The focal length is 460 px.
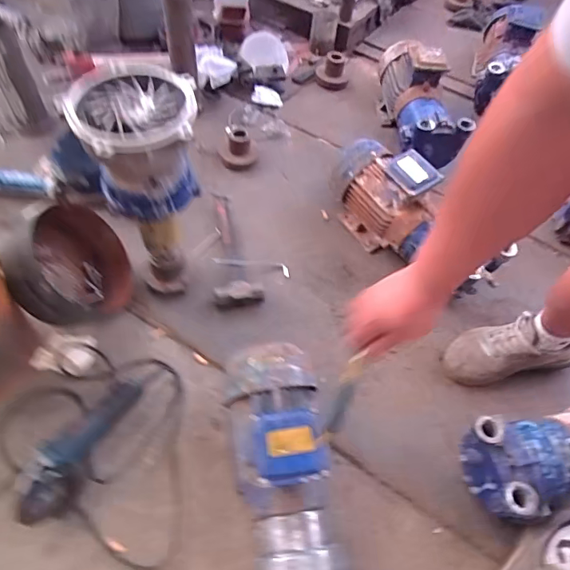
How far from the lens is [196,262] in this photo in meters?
1.113

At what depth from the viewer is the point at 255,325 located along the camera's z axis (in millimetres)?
1069

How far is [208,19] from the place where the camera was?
76.68 inches

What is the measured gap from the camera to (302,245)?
123.2 cm

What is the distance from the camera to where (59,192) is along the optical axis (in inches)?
50.96

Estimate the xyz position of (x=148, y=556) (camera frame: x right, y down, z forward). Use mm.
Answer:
(-240, 476, 799)

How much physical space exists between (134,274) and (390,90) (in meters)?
1.045

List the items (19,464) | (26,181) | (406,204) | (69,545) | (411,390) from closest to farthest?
1. (69,545)
2. (19,464)
3. (411,390)
4. (406,204)
5. (26,181)

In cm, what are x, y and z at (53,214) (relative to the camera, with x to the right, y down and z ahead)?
(-54.4, -16.6, 106.8)

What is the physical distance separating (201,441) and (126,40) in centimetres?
163.9

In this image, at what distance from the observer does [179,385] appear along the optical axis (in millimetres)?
977

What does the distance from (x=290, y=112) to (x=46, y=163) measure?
2.599 ft

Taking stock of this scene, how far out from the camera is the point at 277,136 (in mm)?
1498

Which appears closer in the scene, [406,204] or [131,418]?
[131,418]

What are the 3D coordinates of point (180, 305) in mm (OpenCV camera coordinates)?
(-246, 48, 1071)

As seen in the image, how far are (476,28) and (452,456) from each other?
193.9cm

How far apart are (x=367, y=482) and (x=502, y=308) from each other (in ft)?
1.800

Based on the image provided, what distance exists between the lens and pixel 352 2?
73.19 inches

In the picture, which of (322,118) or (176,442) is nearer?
(176,442)

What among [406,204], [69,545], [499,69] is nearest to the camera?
[69,545]

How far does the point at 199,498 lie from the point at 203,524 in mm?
46

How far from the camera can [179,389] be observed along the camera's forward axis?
97.4cm

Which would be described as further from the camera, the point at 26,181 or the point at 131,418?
the point at 26,181
